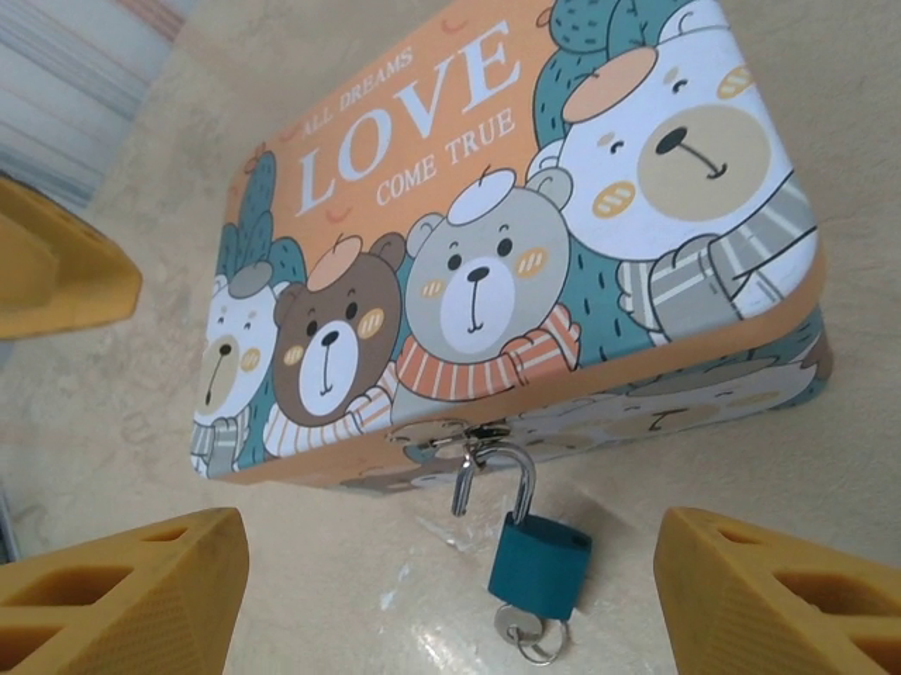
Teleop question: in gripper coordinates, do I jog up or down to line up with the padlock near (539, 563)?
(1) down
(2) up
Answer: 1
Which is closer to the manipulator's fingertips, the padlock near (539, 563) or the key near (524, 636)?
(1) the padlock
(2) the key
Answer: 1
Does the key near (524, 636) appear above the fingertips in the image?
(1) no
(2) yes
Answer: 1
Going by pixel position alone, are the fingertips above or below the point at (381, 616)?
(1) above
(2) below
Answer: 1
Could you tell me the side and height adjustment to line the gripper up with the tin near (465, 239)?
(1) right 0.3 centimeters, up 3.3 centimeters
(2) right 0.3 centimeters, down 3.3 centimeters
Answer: 1
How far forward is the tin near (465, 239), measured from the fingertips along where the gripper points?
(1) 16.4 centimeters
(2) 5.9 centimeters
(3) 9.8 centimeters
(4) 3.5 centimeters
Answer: 2
